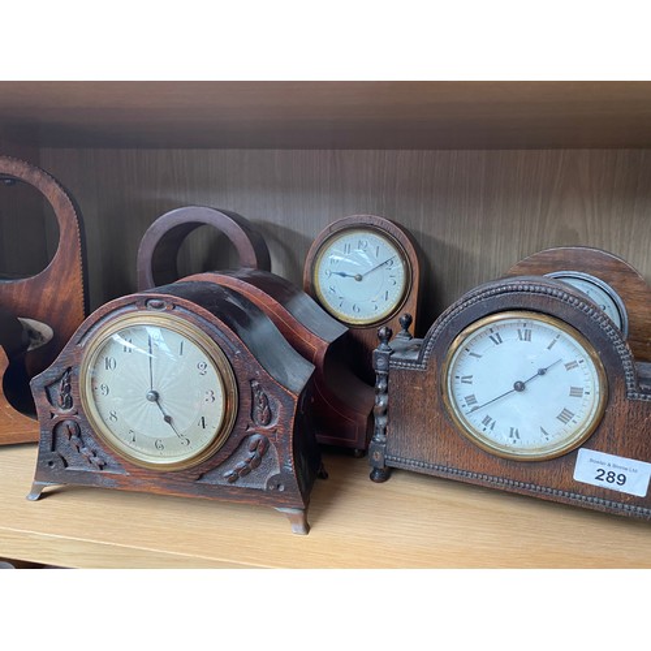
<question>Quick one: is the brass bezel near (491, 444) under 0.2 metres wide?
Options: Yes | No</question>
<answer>Yes</answer>
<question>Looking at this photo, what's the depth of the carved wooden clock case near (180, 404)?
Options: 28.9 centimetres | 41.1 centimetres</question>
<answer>41.1 centimetres</answer>
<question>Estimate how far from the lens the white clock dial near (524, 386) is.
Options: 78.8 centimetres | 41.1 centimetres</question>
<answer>41.1 centimetres</answer>
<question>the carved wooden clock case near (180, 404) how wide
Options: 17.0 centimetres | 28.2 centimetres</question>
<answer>17.0 centimetres</answer>
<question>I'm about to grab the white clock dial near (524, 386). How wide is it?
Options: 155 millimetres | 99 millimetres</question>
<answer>99 millimetres</answer>
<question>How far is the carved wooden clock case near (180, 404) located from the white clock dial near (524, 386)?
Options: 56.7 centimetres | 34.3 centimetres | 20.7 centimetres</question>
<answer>20.7 centimetres</answer>
